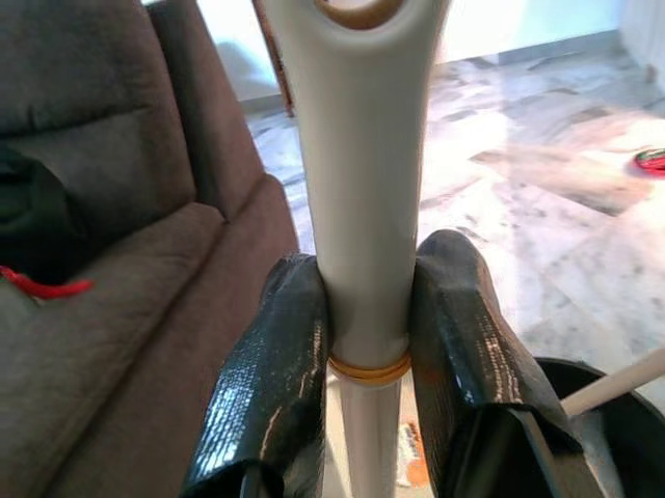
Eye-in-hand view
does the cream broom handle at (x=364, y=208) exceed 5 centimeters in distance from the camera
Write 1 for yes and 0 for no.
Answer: 1
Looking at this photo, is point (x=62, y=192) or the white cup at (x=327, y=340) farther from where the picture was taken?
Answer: The camera can't see the white cup from here.
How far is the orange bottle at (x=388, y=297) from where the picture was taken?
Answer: I can't find the orange bottle in this picture.
